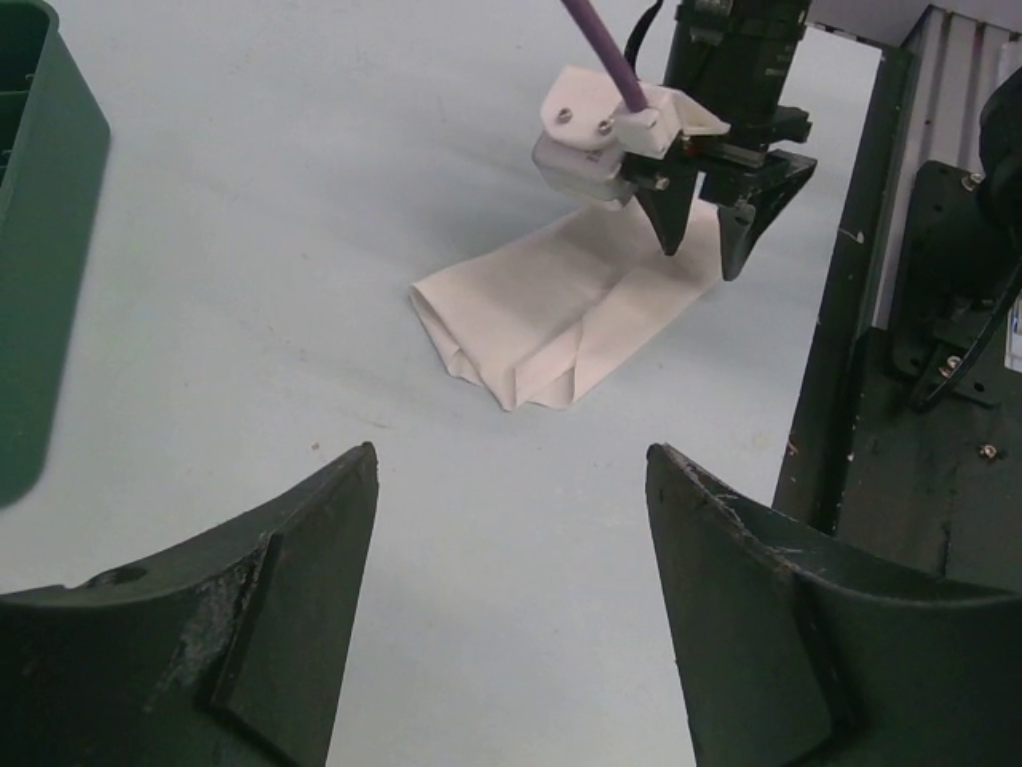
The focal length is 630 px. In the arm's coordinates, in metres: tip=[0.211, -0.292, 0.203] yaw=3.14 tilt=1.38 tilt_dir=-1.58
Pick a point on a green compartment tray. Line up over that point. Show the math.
Green compartment tray: pixel (55, 131)
Where the gripper would land: (493, 603)
Gap right in the picture ≈ -0.258 m
Gap up in the picture ≈ 0.248 m
Picture right, in the arm's axes = (cos(yaw), sin(yaw)) = (cos(3.14), sin(3.14)) = (-1.000, 0.002)
Picture up, in the arm's axes = (-sin(yaw), cos(yaw)) = (-0.002, -1.000)
Move = gap right × picture right + gap up × picture up = -0.258 × (-1.000, 0.002) + 0.248 × (-0.002, -1.000) = (0.258, -0.249) m
Goal = tip + move = (0.211, -0.292) + (0.258, -0.249) = (0.469, -0.541) m
Distance to move = √(0.258² + (-0.249)²) = 0.359 m
Lined up to begin with (within 0.02 m)? 0.359 ≥ 0.02, so no
